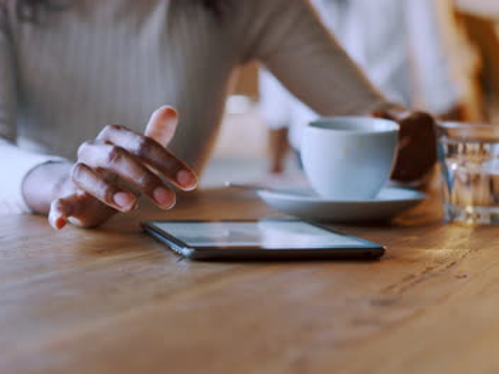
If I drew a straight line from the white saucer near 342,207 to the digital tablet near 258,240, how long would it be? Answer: 0.15 m
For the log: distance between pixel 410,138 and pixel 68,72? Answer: 0.42 m
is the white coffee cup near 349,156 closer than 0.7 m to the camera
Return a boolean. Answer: false
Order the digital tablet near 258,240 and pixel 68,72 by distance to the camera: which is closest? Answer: the digital tablet near 258,240
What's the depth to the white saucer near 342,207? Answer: 1.07 m
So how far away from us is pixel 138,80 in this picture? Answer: 1.46 m
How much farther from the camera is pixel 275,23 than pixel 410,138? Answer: 0.25 m
